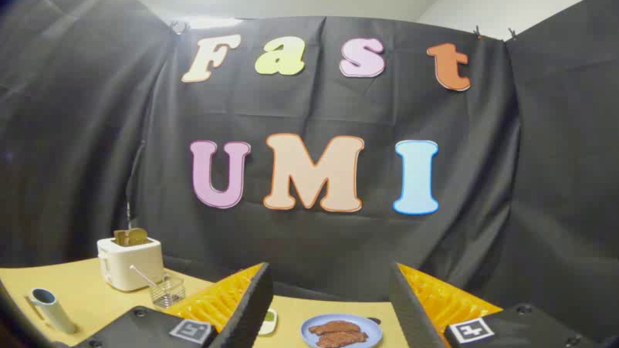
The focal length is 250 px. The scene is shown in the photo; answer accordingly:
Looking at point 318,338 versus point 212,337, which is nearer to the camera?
point 212,337

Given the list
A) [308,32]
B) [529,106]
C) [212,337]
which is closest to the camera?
[212,337]

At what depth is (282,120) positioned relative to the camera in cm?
99.2

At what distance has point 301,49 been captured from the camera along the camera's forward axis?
1.033m

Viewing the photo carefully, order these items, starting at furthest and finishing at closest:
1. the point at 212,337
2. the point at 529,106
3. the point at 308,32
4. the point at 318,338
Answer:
the point at 308,32 > the point at 529,106 > the point at 318,338 > the point at 212,337

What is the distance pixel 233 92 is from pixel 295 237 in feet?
2.539

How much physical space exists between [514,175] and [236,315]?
100.2 cm

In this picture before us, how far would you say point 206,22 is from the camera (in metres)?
1.273

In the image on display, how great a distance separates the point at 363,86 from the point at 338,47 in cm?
27.2

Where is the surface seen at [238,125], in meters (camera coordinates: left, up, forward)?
(0.309, 0.235, 1.039)

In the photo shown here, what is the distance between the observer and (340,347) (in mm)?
462

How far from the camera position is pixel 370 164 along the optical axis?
893 mm

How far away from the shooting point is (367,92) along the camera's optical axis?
0.926 meters

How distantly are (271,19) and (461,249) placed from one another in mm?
1543

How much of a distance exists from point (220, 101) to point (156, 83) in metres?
0.545

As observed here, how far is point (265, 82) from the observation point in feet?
3.412

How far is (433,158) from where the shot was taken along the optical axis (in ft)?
2.727

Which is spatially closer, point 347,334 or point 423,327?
point 423,327

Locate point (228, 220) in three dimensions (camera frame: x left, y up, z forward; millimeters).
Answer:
(342, -220, 1004)

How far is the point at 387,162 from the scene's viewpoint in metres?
0.880

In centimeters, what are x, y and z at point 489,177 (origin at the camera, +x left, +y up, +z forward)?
(-65.1, -2.0, 75.4)

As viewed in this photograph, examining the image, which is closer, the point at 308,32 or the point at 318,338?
the point at 318,338

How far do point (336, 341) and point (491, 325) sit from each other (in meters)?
0.584
